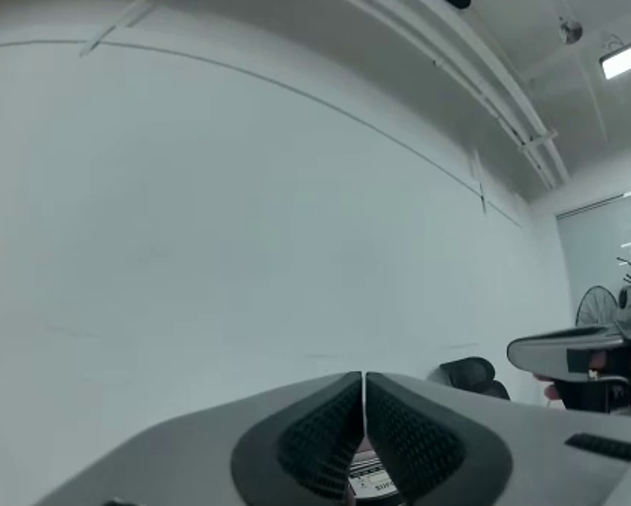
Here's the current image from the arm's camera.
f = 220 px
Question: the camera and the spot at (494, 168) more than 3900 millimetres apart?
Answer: No.

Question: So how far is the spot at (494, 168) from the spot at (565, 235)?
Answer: roughly 118.7 centimetres

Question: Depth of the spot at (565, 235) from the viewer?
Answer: The spot at (565, 235) sits about 155.3 centimetres away.

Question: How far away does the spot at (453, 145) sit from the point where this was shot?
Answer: The depth is 146.9 centimetres.

